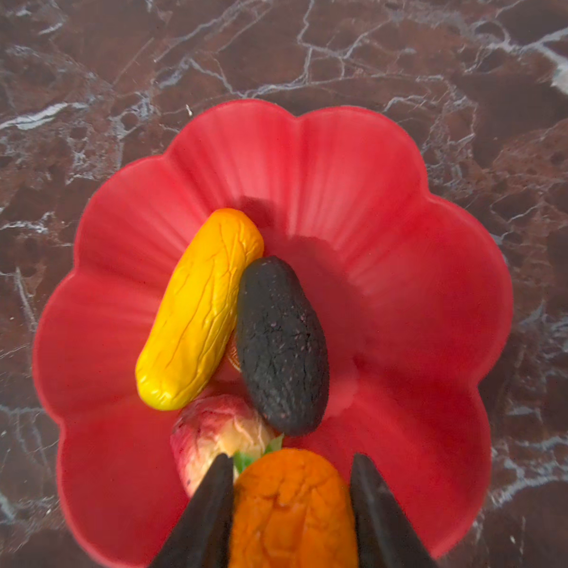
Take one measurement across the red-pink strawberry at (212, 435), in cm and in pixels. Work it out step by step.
Physical size ≈ 4.9 cm
Opposite edges: (174, 458), (255, 412)
Size in pixels = √((255 - 174)² + (458 - 412)²) = 93 px
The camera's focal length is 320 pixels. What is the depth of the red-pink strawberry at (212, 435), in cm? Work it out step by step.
Depth = focal length · physical size / size in pixels = 320 · 4.9 / 93 = 16.9 cm
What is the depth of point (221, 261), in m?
0.187
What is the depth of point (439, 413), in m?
0.150
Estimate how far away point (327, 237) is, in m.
0.218
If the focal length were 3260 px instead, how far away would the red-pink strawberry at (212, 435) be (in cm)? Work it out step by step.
Depth = focal length · physical size / size in pixels = 3260 · 4.9 / 93 = 171.8 cm
